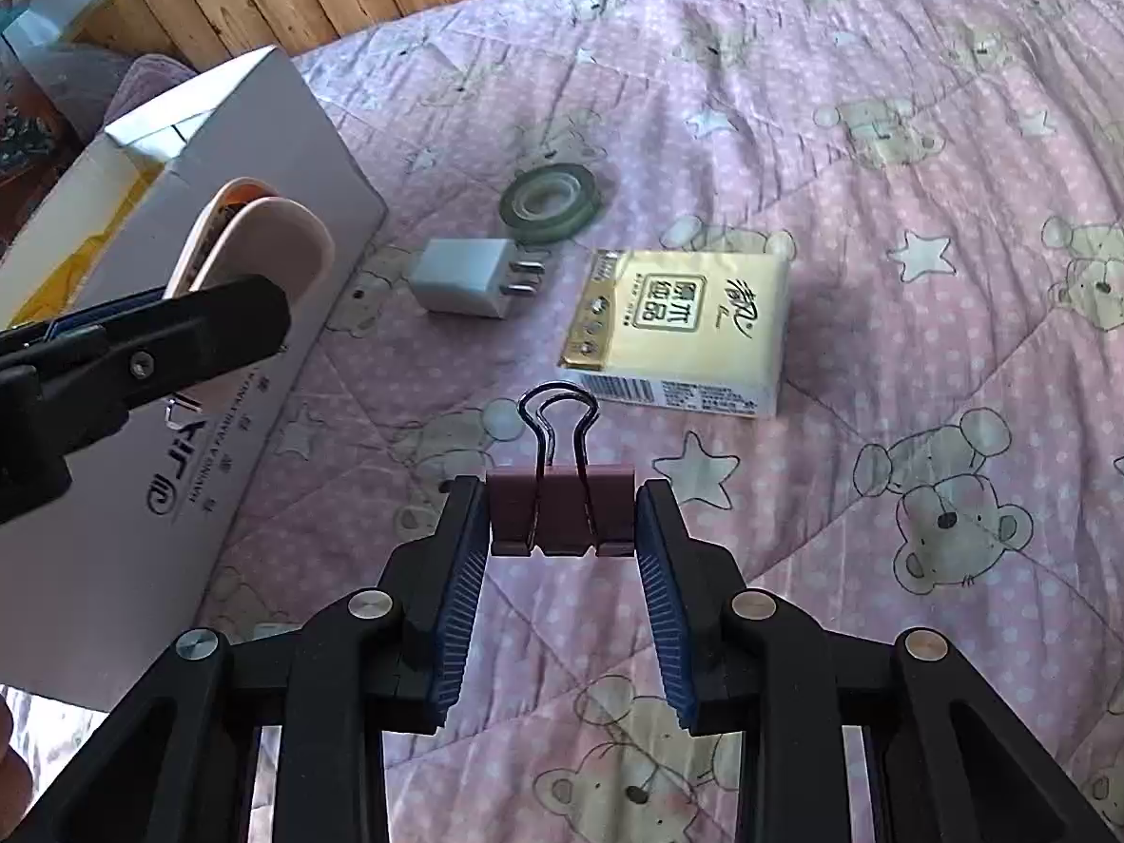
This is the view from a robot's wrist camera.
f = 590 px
The length of the charger near x=456, y=276 is about 6 cm.
In the depth comparison of the charger near x=456, y=276 and the maroon binder clip near x=568, y=511, the closer one is the maroon binder clip.
